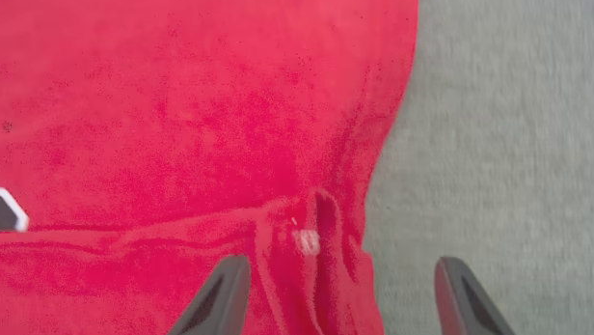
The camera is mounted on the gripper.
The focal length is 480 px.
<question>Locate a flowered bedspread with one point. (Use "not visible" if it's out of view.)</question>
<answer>not visible</answer>
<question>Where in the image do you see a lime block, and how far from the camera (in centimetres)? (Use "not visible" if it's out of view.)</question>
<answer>not visible</answer>
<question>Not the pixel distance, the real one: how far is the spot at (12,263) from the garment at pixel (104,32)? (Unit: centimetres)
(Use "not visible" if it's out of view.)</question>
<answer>10 cm.</answer>
